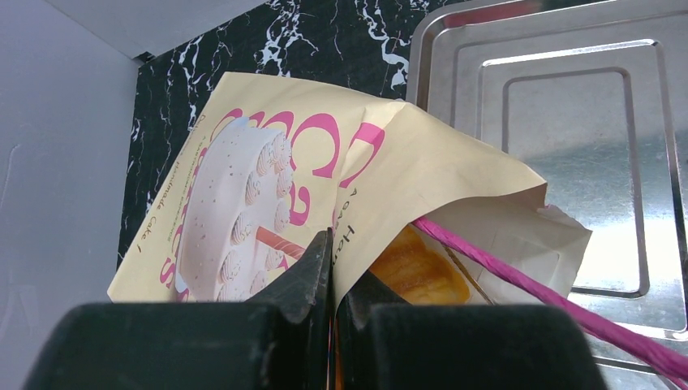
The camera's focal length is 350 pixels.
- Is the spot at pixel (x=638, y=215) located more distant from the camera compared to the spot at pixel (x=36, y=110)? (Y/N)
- N
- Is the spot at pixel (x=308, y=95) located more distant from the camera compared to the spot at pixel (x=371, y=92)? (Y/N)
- N
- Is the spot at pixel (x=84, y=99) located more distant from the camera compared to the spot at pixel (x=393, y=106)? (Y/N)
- Y
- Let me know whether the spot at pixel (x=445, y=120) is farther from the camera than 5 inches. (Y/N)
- Y
